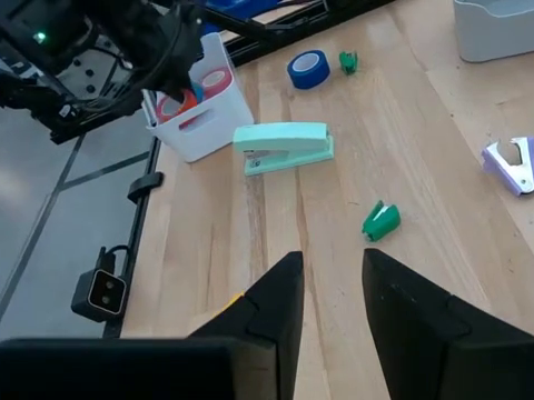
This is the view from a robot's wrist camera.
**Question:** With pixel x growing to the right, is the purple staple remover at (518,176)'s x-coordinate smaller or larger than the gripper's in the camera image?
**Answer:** larger

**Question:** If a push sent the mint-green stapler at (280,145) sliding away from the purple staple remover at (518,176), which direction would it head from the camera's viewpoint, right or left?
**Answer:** left

